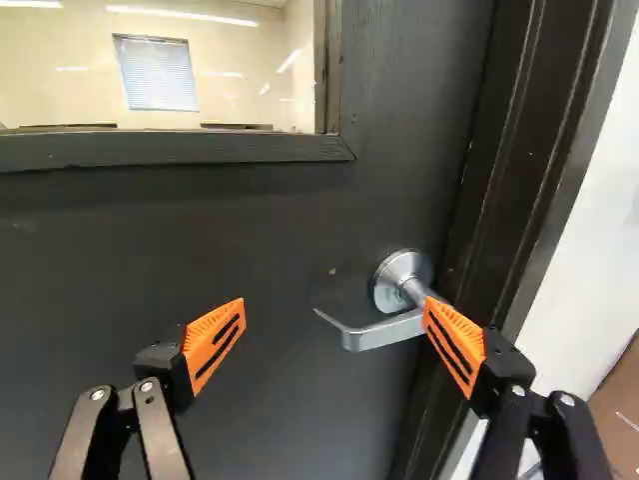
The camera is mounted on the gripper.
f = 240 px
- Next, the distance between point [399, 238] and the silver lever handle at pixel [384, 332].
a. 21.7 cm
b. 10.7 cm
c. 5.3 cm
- b
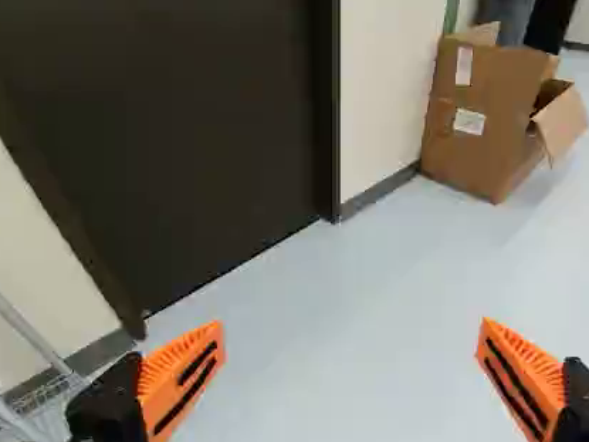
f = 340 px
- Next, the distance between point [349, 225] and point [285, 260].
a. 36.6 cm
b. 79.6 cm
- a
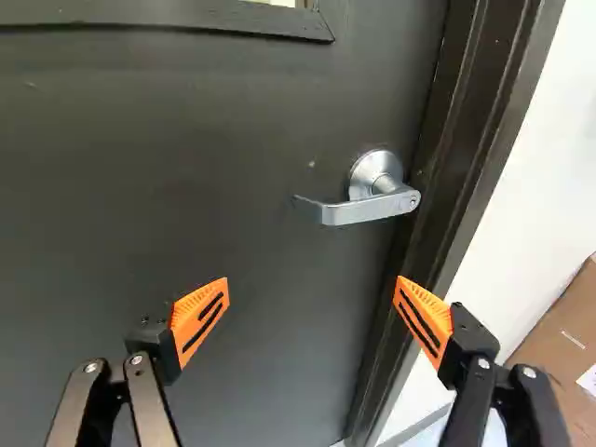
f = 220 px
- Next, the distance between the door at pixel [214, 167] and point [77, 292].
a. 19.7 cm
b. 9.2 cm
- a
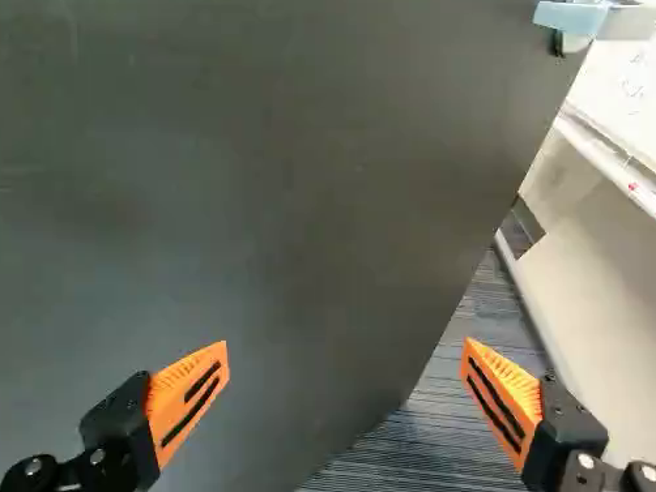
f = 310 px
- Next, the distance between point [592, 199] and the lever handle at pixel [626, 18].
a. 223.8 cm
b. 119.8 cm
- b
